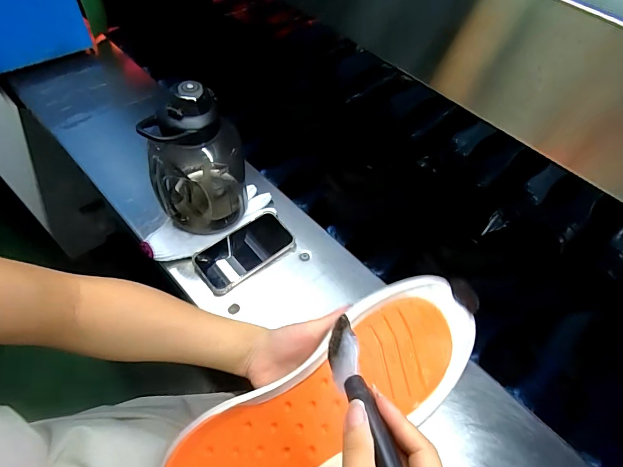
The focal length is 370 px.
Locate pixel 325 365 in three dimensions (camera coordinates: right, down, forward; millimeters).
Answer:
(13, 122, 339)

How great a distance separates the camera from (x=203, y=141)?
412 millimetres

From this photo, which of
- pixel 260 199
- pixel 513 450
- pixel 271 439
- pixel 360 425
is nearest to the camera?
pixel 360 425

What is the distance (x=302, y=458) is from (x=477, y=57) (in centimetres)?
58.9

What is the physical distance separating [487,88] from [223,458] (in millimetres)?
639

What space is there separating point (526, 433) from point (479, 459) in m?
0.065

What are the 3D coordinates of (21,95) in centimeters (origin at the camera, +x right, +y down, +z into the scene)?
(-45.5, -21.6, 57.9)

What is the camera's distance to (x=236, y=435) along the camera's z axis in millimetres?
320

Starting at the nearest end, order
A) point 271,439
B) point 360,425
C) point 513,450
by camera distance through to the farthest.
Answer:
point 360,425
point 271,439
point 513,450

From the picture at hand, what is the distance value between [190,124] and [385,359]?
315 millimetres

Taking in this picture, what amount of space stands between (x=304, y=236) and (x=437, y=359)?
27.2 cm

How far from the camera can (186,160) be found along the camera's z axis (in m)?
0.435

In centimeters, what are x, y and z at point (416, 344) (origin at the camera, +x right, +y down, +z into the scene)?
(9.9, 10.6, 35.0)

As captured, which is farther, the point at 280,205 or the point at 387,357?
the point at 280,205

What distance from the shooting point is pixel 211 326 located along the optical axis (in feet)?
1.171

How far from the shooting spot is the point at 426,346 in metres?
0.349

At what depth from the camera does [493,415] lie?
1.461ft

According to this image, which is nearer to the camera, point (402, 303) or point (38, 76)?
point (402, 303)

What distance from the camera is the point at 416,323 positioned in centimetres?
35.2

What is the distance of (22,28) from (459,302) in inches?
29.64

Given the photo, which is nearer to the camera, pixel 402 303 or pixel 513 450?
pixel 402 303

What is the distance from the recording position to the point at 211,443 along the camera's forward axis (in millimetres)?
318

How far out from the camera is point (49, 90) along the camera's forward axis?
22.83 inches
